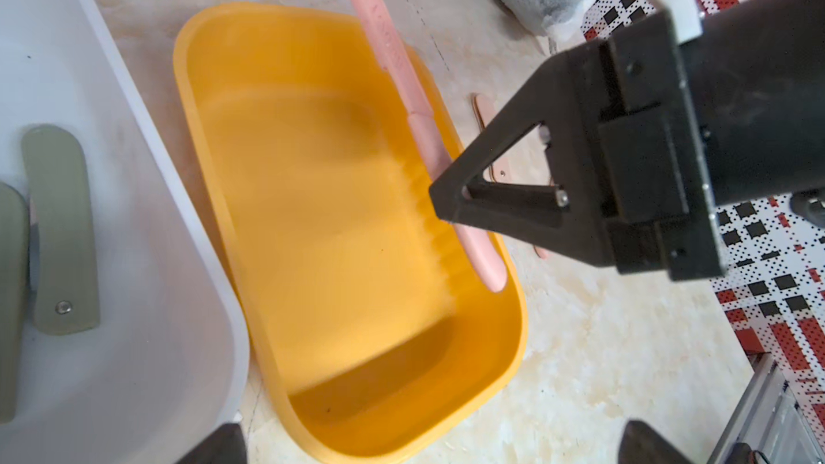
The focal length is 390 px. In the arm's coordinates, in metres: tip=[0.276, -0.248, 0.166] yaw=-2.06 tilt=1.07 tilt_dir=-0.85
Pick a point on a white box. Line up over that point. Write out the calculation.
White box: pixel (171, 180)
Spot straight below the gripper: (313, 444)
Offset right in the picture: about -0.076 m
Offset up in the picture: about 0.094 m
Picture right, in the arm's axes = (cos(yaw), sin(yaw)) = (cos(-2.06), sin(-2.06)) = (-0.470, -0.883)
Picture up, in the arm's axes = (-sin(yaw), cos(yaw)) = (0.883, -0.470)
Move = offset right * picture right + offset up * picture up = -0.076 * (-0.470, -0.883) + 0.094 * (0.883, -0.470) = (0.119, 0.023) m
Target = tip + move = (0.276, -0.248) + (0.119, 0.023) = (0.395, -0.225) m
Distance to move = sqrt(0.119^2 + 0.023^2) = 0.121 m
Already lined up (within 0.02 m)? 0.121 >= 0.02, so no
